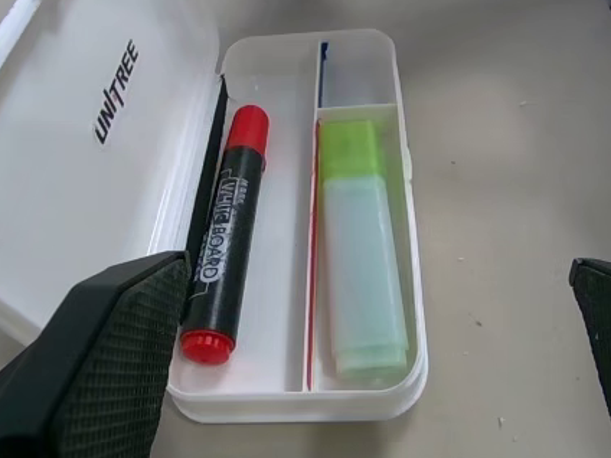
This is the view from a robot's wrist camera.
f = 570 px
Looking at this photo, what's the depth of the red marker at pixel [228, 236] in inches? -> 8.0 inches
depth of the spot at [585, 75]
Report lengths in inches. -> 10.3 inches
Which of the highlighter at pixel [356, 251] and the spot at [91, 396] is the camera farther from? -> the highlighter at pixel [356, 251]
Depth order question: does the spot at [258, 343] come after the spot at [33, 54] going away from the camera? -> yes
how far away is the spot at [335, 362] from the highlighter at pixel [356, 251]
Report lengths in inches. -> 1.7 inches
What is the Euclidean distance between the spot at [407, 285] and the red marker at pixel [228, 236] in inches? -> 2.6 inches
